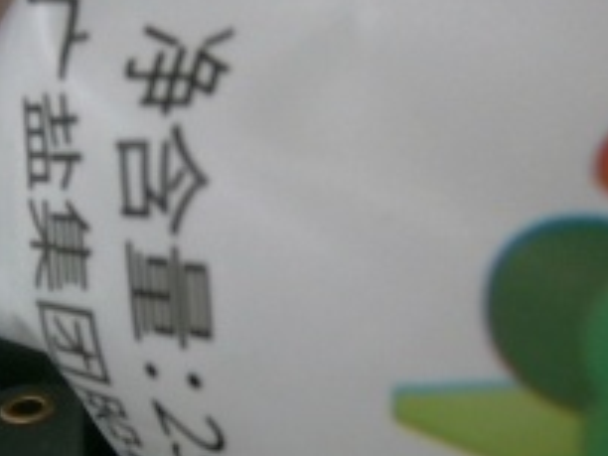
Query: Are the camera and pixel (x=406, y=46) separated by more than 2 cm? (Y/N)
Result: Y
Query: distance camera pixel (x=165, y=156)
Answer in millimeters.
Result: 61 mm.
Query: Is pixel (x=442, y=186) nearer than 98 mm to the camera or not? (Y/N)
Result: Y
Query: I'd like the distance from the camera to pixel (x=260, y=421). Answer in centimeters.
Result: It's 6.2 cm away.
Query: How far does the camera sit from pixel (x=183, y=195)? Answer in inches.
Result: I'd say 2.4 in.
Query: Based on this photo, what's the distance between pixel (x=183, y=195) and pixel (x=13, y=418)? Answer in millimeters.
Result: Roughly 47 mm.
